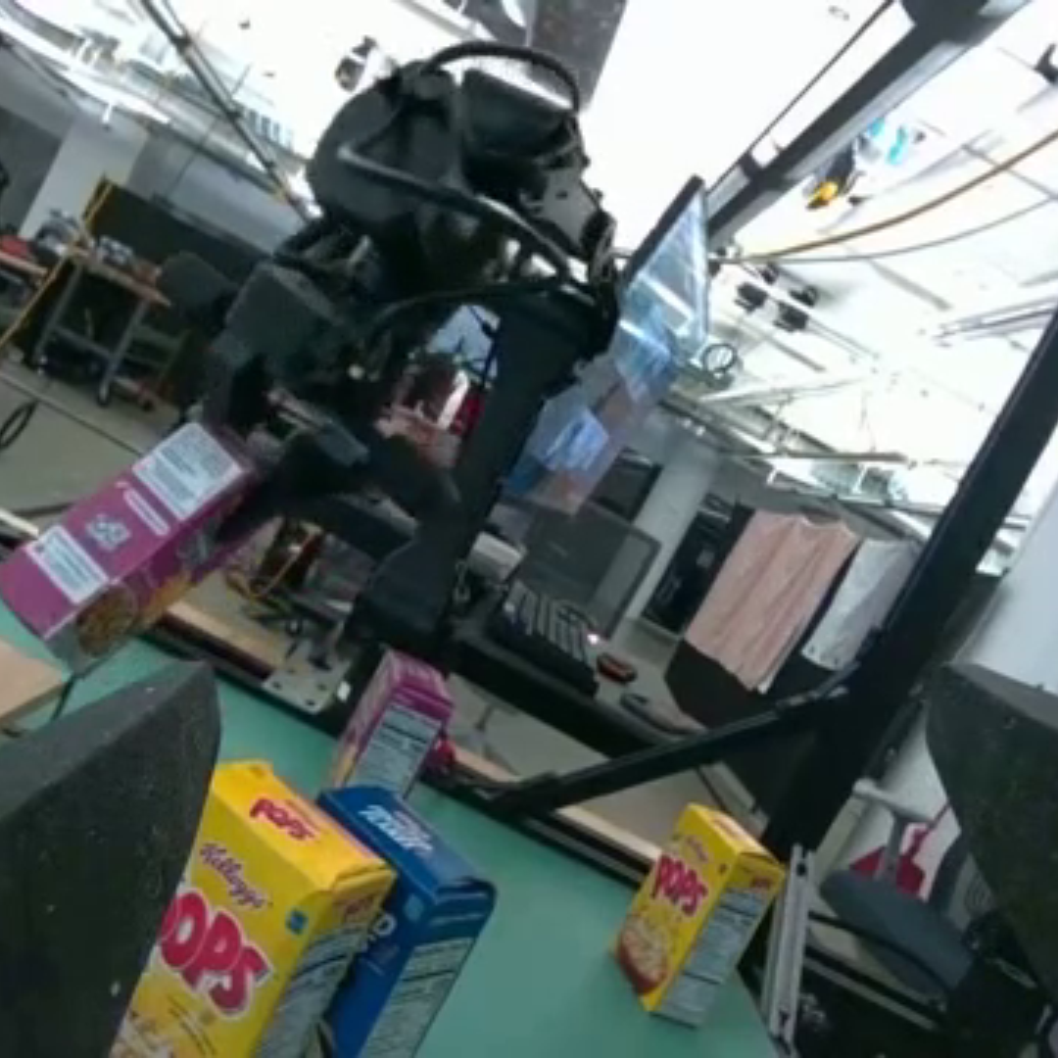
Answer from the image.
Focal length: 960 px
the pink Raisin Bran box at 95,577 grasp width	62 mm
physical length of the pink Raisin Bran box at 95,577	119 mm
